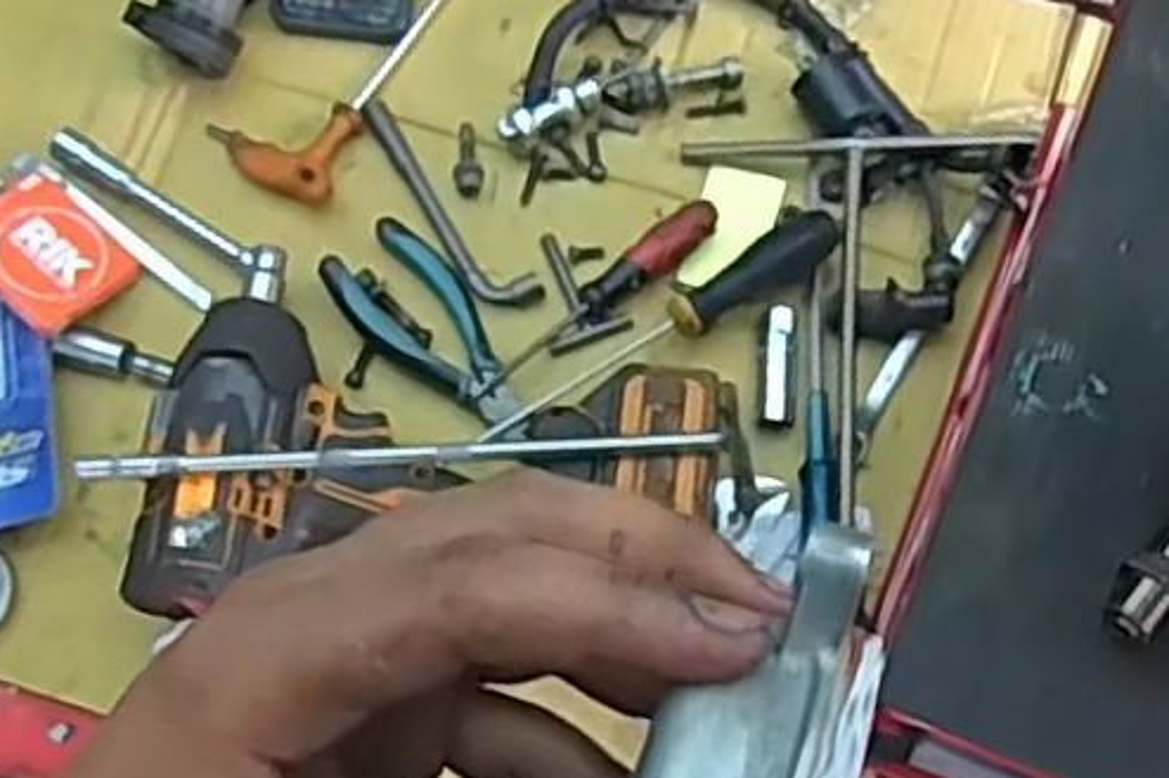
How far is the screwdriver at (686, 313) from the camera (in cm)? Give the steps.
Edge pixels: (498, 449), (829, 213)
Physical size across the view ≈ 20.7 cm
Apparent size = sqrt((829 - 498)^2 + (449 - 213)^2) = 407 px
Focal length ≈ 1450 px
Depth = focal length * physical size / apparent size = 1450 * 20.7 / 407 = 73.7 cm
